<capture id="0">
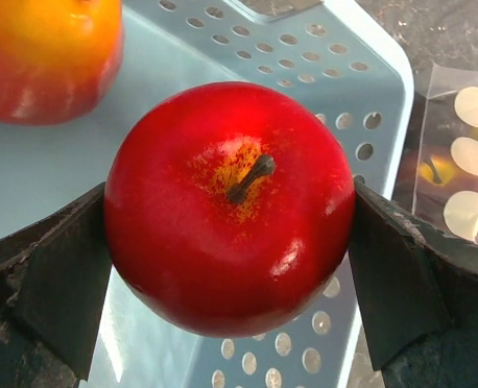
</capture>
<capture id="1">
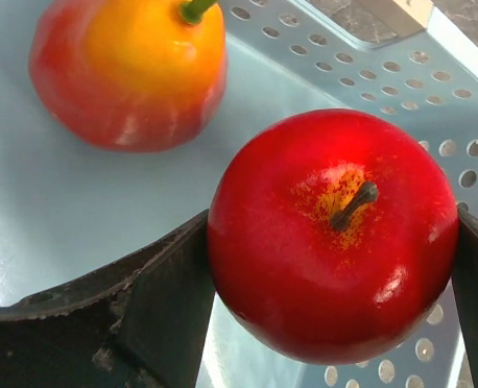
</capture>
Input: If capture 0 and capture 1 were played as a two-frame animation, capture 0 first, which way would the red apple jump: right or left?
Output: right
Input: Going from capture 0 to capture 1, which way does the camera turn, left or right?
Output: left
